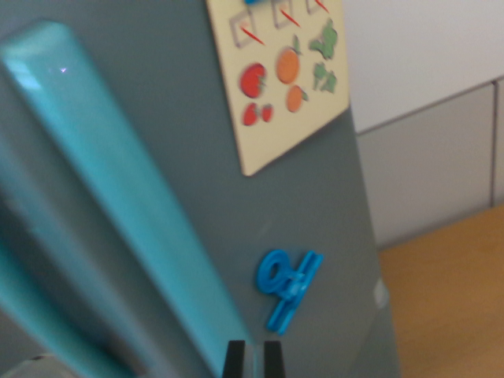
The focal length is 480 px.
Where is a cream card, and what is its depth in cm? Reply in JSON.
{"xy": [276, 79], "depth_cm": 22.1}
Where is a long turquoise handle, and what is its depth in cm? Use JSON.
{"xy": [118, 197], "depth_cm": 15.3}
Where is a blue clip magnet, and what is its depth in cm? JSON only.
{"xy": [287, 287], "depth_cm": 26.4}
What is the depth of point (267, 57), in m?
0.213
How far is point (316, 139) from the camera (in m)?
0.262
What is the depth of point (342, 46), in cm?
24.7
